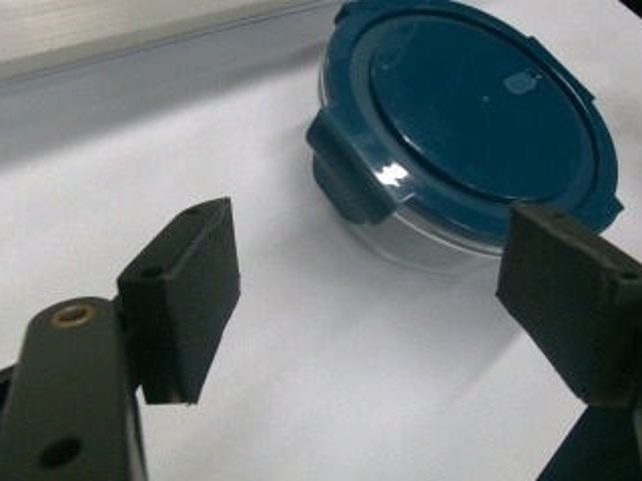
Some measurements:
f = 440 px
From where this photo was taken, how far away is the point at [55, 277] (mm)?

177

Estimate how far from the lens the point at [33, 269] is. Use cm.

17.6

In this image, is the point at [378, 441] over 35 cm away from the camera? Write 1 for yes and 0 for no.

0

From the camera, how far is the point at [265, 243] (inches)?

8.3

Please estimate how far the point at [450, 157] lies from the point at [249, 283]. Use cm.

10.2

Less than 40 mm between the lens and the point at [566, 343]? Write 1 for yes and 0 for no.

0

